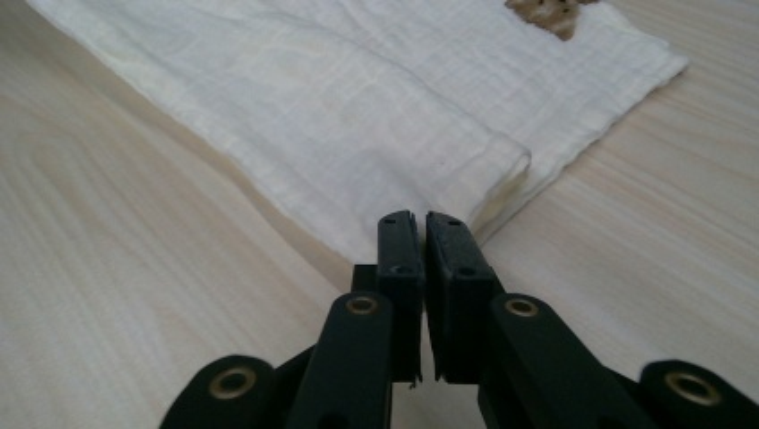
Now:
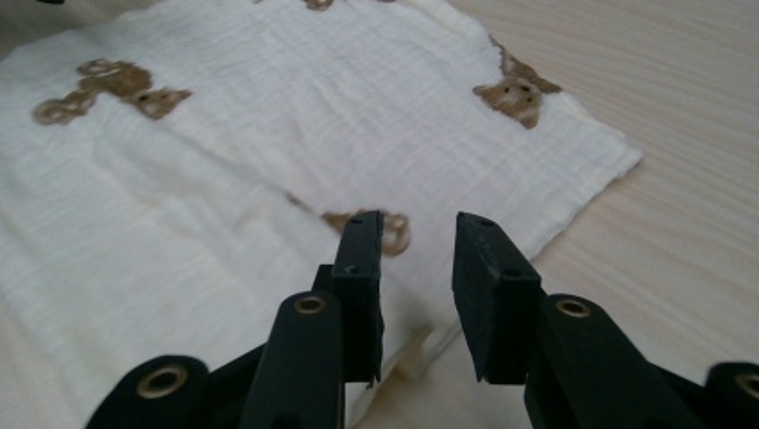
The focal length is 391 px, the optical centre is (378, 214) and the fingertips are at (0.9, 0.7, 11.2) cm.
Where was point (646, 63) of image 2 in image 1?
out of view
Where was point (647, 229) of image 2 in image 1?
[688, 137]
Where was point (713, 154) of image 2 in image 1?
out of view
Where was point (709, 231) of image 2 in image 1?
[757, 139]
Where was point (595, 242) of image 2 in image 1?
[632, 150]
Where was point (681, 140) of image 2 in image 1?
[731, 47]
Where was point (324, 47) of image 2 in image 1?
out of view
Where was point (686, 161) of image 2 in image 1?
[736, 69]
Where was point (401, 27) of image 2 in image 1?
out of view
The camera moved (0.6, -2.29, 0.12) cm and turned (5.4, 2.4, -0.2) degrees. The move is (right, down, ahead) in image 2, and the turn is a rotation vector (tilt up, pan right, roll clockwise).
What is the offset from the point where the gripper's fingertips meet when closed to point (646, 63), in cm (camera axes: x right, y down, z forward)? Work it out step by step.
Match in image 1: out of view, so can't triangulate
Depth by eye ≈ 22.6 cm
Right of the camera ≈ 15.7 cm
Down from the camera ≈ -8.8 cm
From the fingertips = (right, down, depth) - fingertips = (15.7, -8.8, 22.6) - (0.9, 0.7, 11.2) = (14.8, -9.5, 11.4) cm
If I closed now, would that point be between the fingertips? no
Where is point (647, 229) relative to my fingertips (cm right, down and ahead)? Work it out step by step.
Match in image 1: (688, 137)
Lens distortion: small
With the camera's turn undone = (688, 137) rotated by (-5.4, -2.4, 0.2) degrees = (658, 177)
Parallax in y = 177 - 229 = -52 px
Pixels from centre = 177 - 214 = -37 px
Depth = (focal length * move down - pixels from centre * move ahead) / parallax = (391 * (-2.29) - (-37) * 0.12) / (-52) = (-895.39 - (-4.44)) / (-52) = -890.95 / (-52) = 17.1 cm
Right of the camera = (x - centre x) * depth / focal length = (647 - 378) * 17.1 / 391 = 11.8 cm
Down from the camera = (y - centre y) * depth / focal length = (229 - 214) * 17.1 / 391 = 0.7 cm
From the fingertips = (right, down, depth) - fingertips = (11.8, 0.7, 17.1) - (0.9, 0.7, 11.2) = (10.9, 0.0, 5.9) cm
If I closed now, would that point be between the fingertips? no
